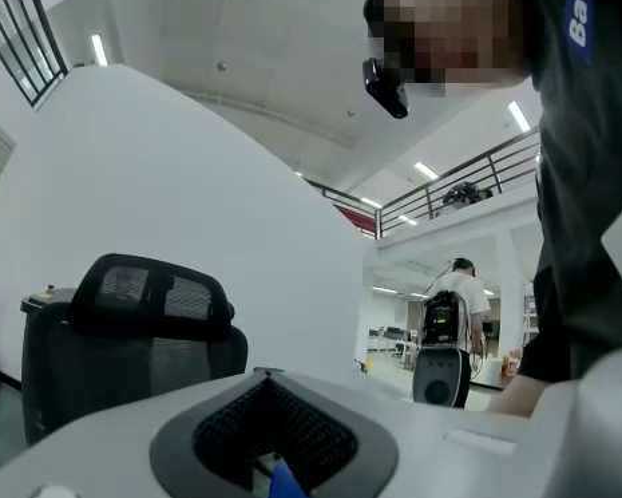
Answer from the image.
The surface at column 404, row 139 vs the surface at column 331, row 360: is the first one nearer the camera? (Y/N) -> N
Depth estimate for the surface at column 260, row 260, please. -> 1.59m
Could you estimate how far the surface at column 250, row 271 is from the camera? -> 1.53m
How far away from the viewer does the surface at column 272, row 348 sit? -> 1.46m
